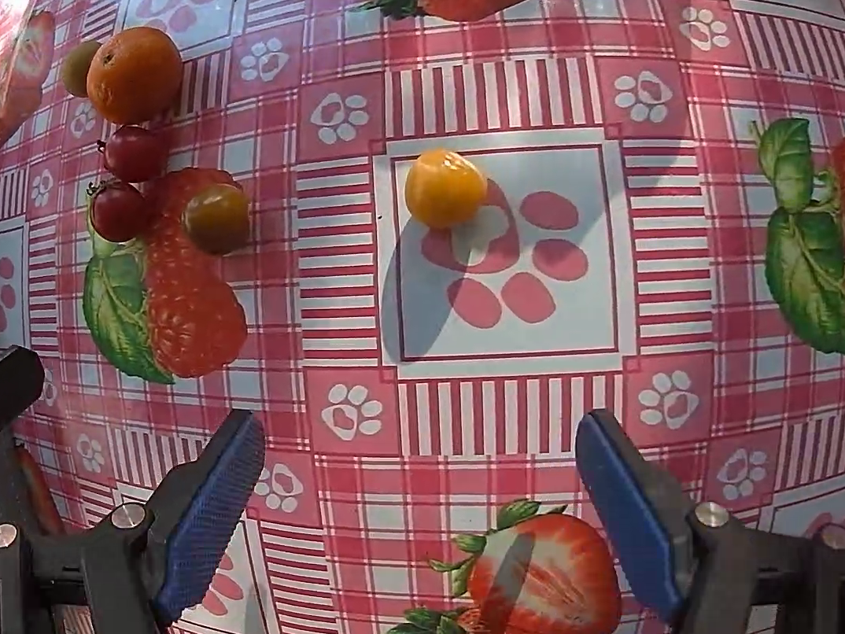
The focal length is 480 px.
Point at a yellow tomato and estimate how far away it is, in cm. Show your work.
Location: (447, 188)
Opposite edges: (409, 168), (477, 212)
Apparent size = √((477 − 409)² + (212 − 168)²) = 81 px
True size ≈ 2.2 cm
Distance = focal length × true size / apparent size = 480 × 2.2 / 81 = 13.0 cm
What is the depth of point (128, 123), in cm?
15.1
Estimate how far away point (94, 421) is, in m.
0.169
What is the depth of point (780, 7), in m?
0.122
